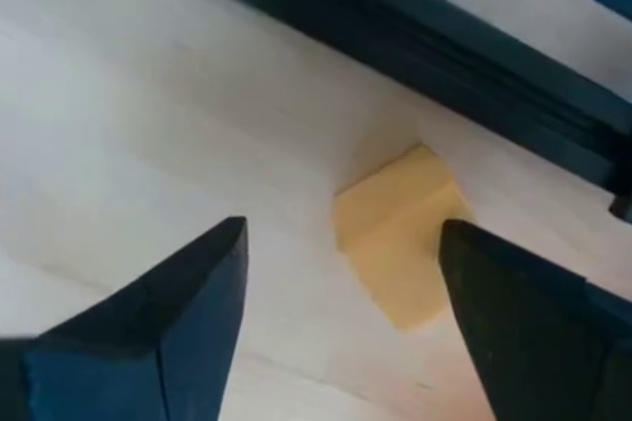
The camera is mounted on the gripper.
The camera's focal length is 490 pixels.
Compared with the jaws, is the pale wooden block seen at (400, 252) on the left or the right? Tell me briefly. Right!
